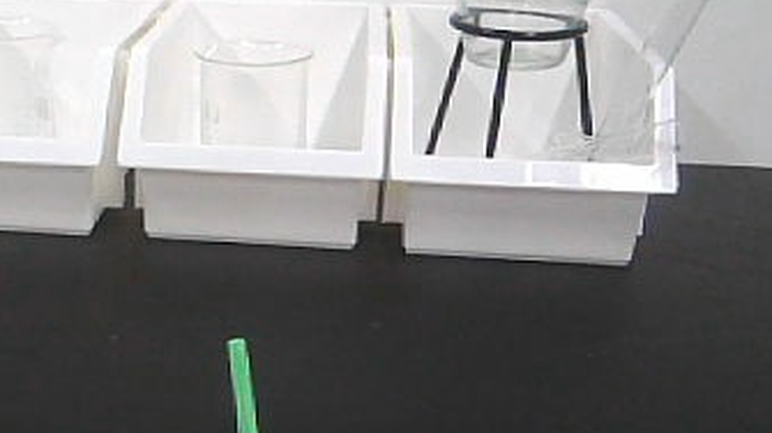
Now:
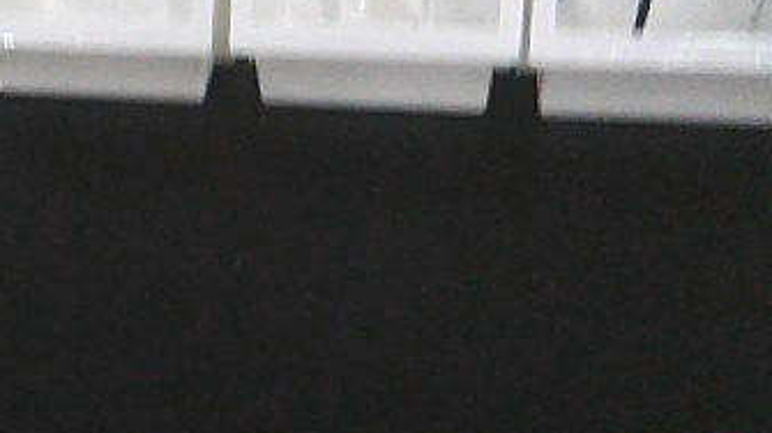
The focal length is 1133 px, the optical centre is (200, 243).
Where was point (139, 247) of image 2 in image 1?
[14, 322]
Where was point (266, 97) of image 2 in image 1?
[150, 231]
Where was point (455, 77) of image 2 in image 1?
[325, 201]
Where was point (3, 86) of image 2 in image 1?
out of view
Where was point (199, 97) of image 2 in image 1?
[86, 230]
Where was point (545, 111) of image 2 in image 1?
[409, 246]
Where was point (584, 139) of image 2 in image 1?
[446, 264]
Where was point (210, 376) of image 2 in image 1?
[74, 408]
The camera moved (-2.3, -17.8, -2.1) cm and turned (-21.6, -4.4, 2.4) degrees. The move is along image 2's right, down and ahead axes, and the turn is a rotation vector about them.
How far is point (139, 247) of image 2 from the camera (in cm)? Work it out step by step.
Same point in image 1: (14, 322)
Lens distortion: small
Without the rotation = (14, 322) rotated by (21.6, 4.4, -2.4) degrees = (91, -109)
Shift in y = -109 - 247 = -356 px
Pixels from centre = -109 - 243 = -352 px
Depth = (focal length * move down - pixels from centre * move ahead) / shift = (1133 * (-17.8) - (-352) * (-2.1)) / (-356) = (-20167.4 - 739.2) / (-356) = -20906.6 / (-356) = 58.7 cm
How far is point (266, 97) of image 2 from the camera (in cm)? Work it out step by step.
Same point in image 1: (150, 231)
Lens distortion: small
Without the rotation = (150, 231) rotated by (21.6, 4.4, -2.4) degrees = (228, -219)
Shift in y = -219 - 97 = -316 px
Pixels from centre = -219 - 243 = -462 px
Depth = (focal length * move down - pixels from centre * move ahead) / shift = (1133 * (-17.8) - (-462) * (-2.1)) / (-316) = (-20167.4 - 970.2) / (-316) = -21137.6 / (-316) = 66.9 cm
